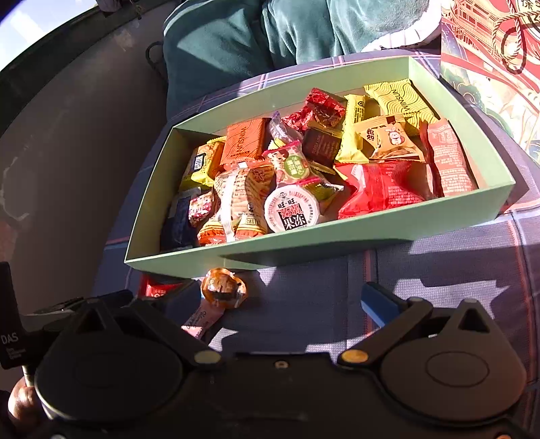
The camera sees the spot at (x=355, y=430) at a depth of 3.3 centimetres.
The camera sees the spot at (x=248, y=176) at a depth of 25.1 centimetres.
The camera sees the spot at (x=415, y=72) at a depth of 26.1 centimetres.
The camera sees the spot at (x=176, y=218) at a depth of 30.0 centimetres.
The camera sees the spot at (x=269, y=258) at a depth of 22.0 centimetres.
